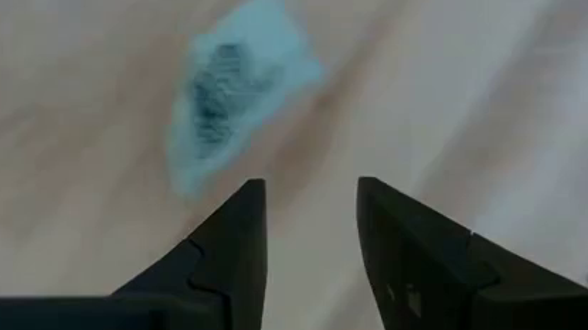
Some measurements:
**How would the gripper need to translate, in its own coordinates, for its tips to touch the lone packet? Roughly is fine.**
Left by 19mm / up by 12mm / forward by 33mm.

